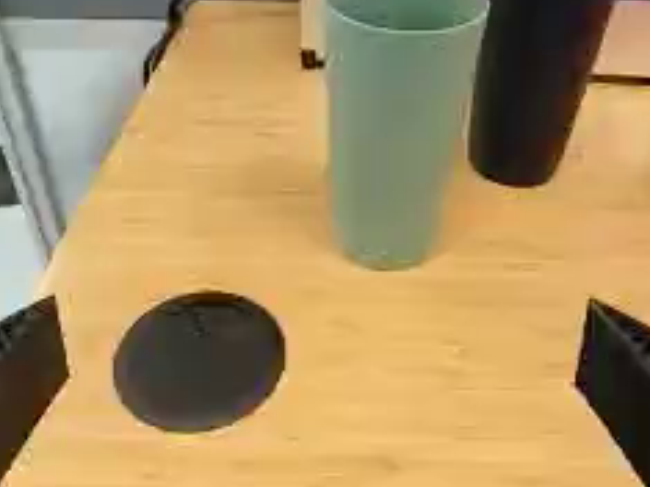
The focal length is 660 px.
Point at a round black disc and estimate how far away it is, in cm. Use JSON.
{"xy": [203, 363], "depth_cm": 36.2}
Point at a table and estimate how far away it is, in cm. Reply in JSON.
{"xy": [479, 402], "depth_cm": 34.4}
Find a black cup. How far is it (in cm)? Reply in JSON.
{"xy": [540, 70], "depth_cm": 42.4}
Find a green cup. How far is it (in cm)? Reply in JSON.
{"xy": [402, 125], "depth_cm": 34.6}
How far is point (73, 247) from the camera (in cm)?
44.9
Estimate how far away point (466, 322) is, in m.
0.387
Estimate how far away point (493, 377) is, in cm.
35.6
